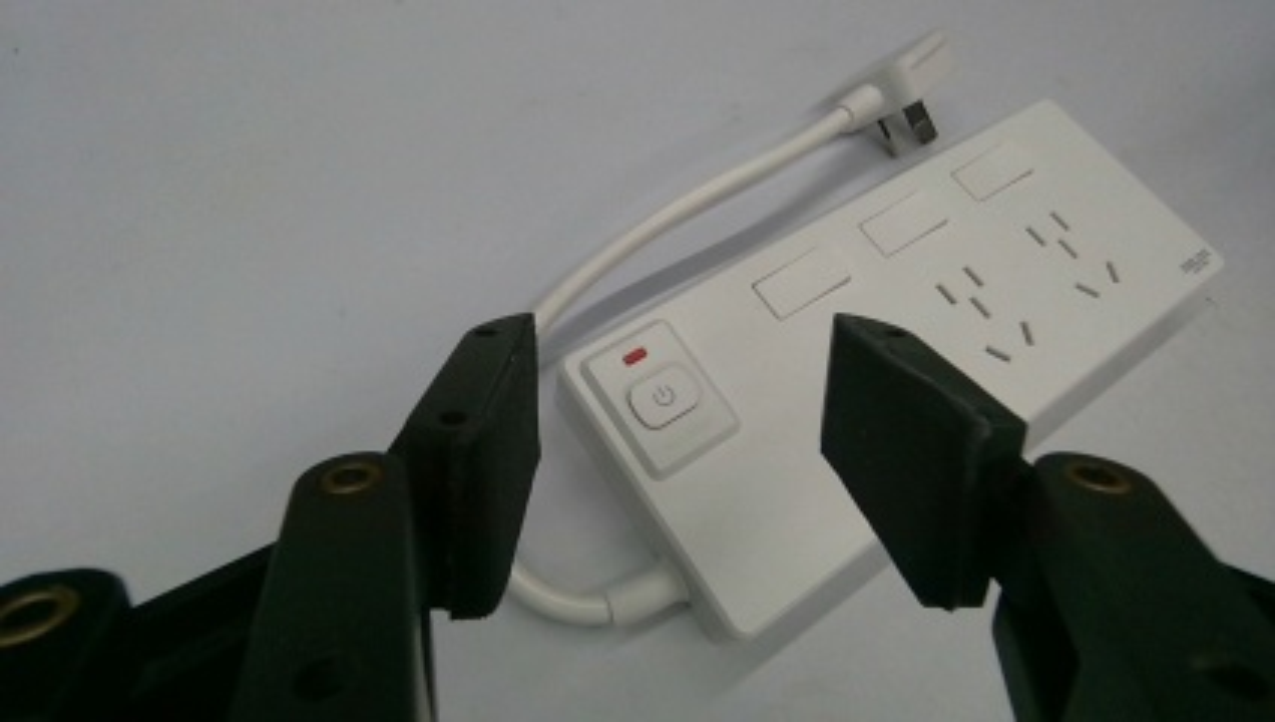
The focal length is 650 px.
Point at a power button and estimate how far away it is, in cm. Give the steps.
Pixel: (663, 395)
Edges: (634, 413), (692, 381)
Span in the image = sqrt((692 - 634)^2 + (413 - 381)^2) = 66 px
True span: about 1.8 cm
Depth = focal length * true span / span in the image = 650 * 1.8 / 66 = 17.7 cm
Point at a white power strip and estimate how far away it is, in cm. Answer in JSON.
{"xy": [1011, 251], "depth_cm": 20.8}
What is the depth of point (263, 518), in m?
0.175
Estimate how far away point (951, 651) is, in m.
0.181
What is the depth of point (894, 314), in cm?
19.3
